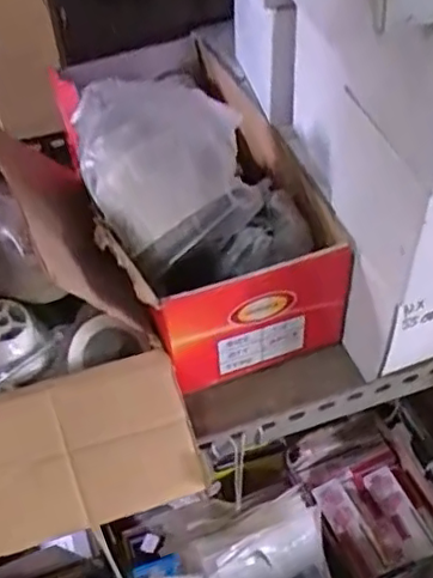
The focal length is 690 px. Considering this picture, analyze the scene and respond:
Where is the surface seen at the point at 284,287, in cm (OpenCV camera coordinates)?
(4.9, 0.1, 50.4)

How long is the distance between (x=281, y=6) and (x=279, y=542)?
1.329 feet

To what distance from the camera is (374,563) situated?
3.033 feet

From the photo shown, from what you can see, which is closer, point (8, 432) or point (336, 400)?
point (8, 432)

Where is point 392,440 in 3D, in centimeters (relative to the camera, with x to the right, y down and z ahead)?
(28.5, 24.5, 107.5)

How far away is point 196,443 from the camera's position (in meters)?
0.499

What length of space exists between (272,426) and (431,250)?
0.179 m

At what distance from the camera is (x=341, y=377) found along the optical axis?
588mm

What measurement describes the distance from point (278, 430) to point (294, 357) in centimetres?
7.0

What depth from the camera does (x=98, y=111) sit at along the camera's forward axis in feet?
1.704

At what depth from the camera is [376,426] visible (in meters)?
1.096

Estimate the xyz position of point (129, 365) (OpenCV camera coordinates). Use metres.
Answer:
(-0.062, 0.056, 0.499)

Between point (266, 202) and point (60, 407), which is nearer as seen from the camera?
point (60, 407)

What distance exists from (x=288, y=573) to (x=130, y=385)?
0.202m

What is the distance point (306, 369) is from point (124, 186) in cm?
20.6

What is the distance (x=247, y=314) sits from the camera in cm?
50.9

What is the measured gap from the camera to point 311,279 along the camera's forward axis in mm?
509

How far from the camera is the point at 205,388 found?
54.8 centimetres

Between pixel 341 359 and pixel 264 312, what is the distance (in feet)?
0.349

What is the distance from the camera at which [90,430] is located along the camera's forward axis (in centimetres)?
48.4
